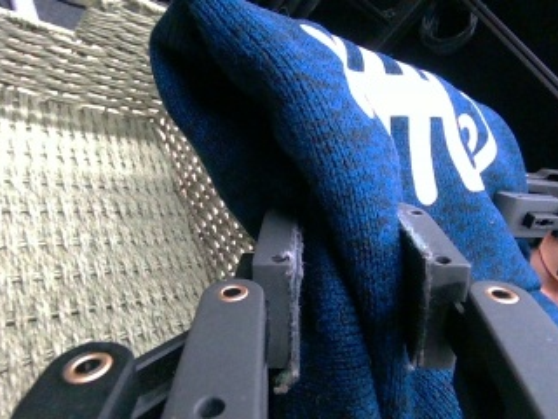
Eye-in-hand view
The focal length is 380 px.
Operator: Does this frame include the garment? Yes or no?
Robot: Yes.
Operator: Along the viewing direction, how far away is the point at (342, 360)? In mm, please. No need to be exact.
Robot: 85 mm.
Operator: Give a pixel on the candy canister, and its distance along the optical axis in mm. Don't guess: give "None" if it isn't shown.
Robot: None
